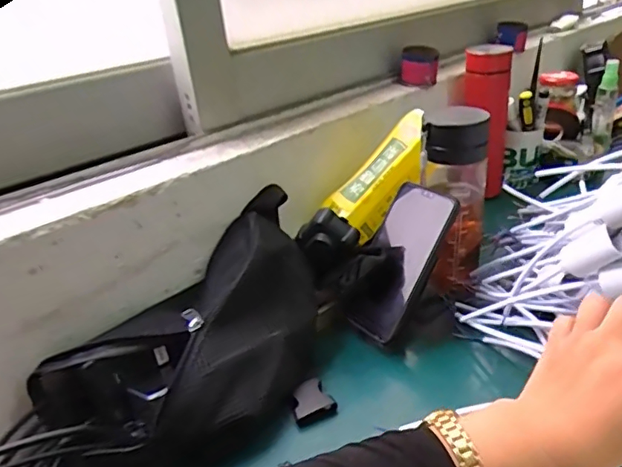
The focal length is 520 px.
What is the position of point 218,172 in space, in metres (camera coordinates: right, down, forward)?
(-0.090, -0.060, 0.522)

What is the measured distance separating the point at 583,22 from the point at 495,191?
558 millimetres

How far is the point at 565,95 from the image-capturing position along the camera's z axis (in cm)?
90.0

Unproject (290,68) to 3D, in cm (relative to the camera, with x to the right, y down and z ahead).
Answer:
(-2.4, -19.2, 60.9)

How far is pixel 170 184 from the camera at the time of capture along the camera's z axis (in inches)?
19.27

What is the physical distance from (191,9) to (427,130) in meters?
0.249

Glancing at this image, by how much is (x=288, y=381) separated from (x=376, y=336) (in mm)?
98

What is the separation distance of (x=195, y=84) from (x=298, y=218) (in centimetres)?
18.6

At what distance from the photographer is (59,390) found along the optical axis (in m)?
0.430

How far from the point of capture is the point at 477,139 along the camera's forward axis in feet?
1.690

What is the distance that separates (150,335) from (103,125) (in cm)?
21.0

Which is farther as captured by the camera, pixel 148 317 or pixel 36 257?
pixel 148 317

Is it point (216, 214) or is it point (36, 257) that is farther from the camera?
point (216, 214)

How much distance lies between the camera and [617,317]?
0.332 metres

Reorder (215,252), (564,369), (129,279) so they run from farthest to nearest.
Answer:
(215,252)
(129,279)
(564,369)

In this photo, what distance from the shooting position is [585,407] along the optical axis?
0.302 metres

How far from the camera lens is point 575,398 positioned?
1.015ft

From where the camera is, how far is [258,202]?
1.783 ft

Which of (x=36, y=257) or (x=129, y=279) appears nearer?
(x=36, y=257)

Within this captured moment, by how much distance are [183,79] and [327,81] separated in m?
0.208

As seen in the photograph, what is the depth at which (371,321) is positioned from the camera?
1.666 ft

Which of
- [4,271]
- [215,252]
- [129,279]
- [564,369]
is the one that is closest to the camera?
[564,369]

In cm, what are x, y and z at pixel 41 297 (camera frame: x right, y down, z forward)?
(-22.0, 5.3, 44.2)
